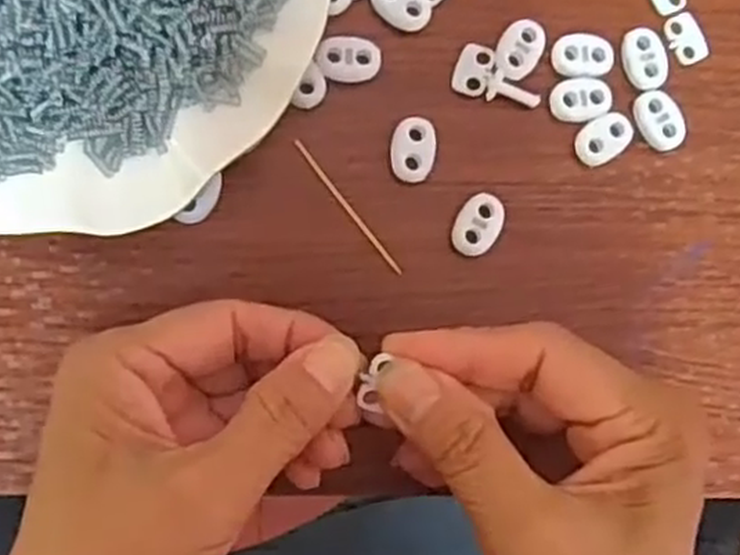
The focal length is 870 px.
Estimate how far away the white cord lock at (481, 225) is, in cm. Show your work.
Opposite edges: (479, 192), (479, 257)
Actual size ≈ 2.3 cm
Size in pixels = 257 - 192 = 65 px
Depth = focal length * actual size / size in pixels = 870 * 2.3 / 65 = 30.8 cm
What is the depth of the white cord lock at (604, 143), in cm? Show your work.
Opposite edges: (574, 154), (632, 125)
Actual size ≈ 2.4 cm
Size in pixels = sqrt((632 - 574)^2 + (154 - 125)^2) = 65 px
Depth = focal length * actual size / size in pixels = 870 * 2.4 / 65 = 32.1 cm
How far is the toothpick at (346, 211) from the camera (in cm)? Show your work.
Opposite edges: (293, 141), (400, 275)
Actual size ≈ 6.0 cm
Size in pixels = sqrt((400 - 293)^2 + (275 - 141)^2) = 171 px
Depth = focal length * actual size / size in pixels = 870 * 6.0 / 171 = 30.5 cm
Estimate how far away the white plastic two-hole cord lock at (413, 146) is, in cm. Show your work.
Opposite edges: (413, 116), (413, 184)
Actual size ≈ 2.4 cm
Size in pixels = 184 - 116 = 68 px
Depth = focal length * actual size / size in pixels = 870 * 2.4 / 68 = 30.7 cm
